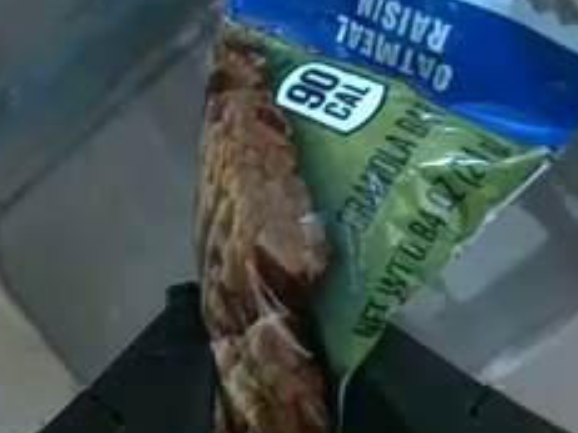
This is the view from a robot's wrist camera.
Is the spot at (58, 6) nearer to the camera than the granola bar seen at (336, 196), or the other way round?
the granola bar seen at (336, 196)
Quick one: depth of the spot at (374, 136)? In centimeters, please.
8.2 cm
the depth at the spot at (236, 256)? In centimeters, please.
8.5 cm
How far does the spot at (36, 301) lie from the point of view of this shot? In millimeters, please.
246 mm
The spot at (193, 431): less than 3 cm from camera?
no
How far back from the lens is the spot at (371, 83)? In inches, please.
3.3 in
